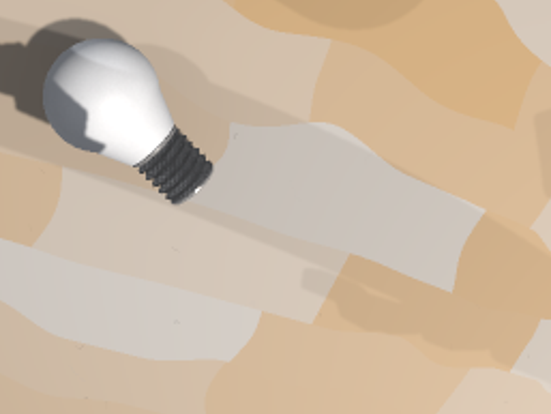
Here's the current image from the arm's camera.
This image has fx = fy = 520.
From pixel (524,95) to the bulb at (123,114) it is 0.21 m.
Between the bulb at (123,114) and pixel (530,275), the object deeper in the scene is pixel (530,275).
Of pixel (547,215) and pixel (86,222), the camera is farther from pixel (547,215).
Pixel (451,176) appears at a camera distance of 0.27 m.
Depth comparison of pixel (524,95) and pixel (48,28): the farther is pixel (524,95).
